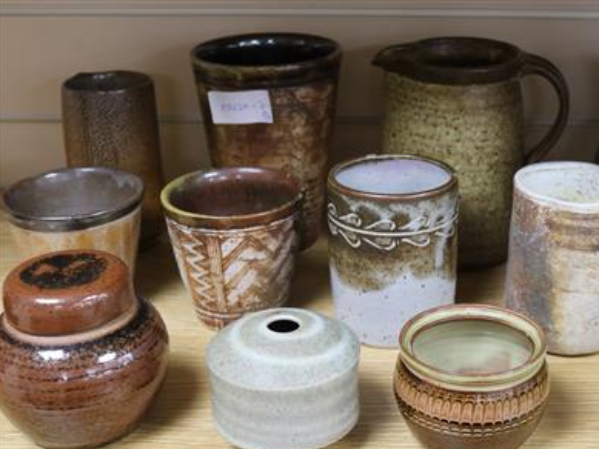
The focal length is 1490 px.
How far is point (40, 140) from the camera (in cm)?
145.0
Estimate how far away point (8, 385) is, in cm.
100.9
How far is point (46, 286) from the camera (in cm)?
102.0
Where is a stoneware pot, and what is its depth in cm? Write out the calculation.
Location: (468, 125)
Edge pixels: (441, 37), (504, 259)
Size in pixels = sqrt((504 - 441)**2 + (259 - 37)**2) = 231 px
Real size ~ 19.3 cm
Depth = focal length * real size / size in pixels = 1490 * 19.3 / 231 = 124.5 cm
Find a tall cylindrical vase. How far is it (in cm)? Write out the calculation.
Location: (271, 108)
Edge pixels: (239, 36), (317, 236)
Size in pixels = sqrt((317 - 239)**2 + (236 - 36)**2) = 215 px
Real size ~ 18.0 cm
Depth = focal length * real size / size in pixels = 1490 * 18.0 / 215 = 124.7 cm
